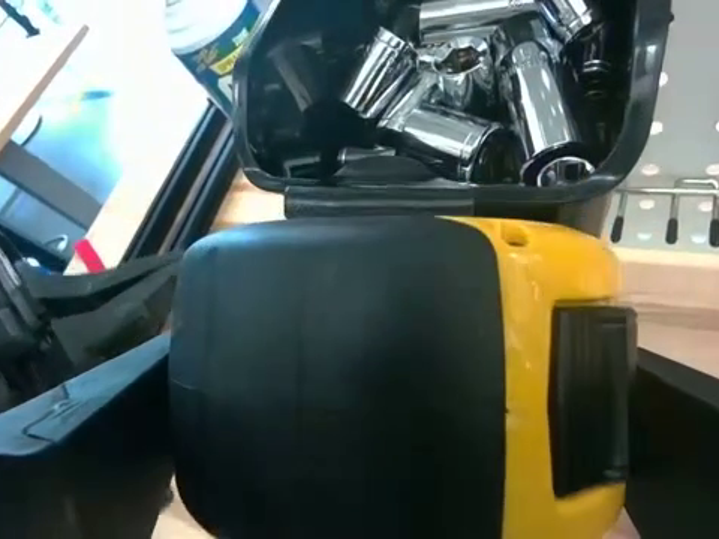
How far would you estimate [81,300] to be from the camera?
241 mm

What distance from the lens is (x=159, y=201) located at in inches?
18.95

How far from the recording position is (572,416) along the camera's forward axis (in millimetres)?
69

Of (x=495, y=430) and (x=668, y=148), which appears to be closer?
(x=495, y=430)

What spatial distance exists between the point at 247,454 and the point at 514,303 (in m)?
0.043

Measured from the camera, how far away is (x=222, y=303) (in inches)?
2.89

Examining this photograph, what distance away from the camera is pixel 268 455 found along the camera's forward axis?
6.9cm

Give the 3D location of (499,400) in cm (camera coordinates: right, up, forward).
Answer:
(1.9, -1.8, 6.6)

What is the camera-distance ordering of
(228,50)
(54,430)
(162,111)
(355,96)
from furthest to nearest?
1. (162,111)
2. (228,50)
3. (355,96)
4. (54,430)

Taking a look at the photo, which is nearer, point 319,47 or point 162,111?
point 319,47

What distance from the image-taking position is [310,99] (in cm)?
14.5

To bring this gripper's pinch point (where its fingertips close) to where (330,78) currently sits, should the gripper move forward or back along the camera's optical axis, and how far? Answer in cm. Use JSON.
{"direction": "forward", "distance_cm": 3.9}

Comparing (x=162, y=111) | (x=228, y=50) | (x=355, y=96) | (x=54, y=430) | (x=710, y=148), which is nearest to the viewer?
(x=54, y=430)

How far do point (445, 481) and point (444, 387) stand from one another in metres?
0.012

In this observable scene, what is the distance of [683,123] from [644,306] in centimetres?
10.7

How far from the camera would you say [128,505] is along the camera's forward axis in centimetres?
7.6

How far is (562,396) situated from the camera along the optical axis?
0.068m

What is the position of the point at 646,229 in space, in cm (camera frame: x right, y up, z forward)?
(15.6, 2.2, 26.5)

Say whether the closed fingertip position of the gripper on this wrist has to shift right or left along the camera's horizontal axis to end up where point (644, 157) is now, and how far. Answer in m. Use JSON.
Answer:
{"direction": "right", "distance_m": 0.121}

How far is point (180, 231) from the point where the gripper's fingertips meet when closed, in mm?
387

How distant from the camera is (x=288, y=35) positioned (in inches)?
5.66

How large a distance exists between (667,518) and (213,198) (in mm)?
443

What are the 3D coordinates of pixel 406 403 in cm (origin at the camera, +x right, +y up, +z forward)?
(0.6, -1.8, 6.7)

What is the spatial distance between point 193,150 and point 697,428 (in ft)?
1.651

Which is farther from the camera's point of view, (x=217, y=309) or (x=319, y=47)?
(x=319, y=47)

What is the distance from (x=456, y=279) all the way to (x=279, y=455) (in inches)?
1.37

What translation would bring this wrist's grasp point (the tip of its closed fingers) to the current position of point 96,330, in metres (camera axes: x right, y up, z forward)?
(-0.134, -0.011, 0.120)
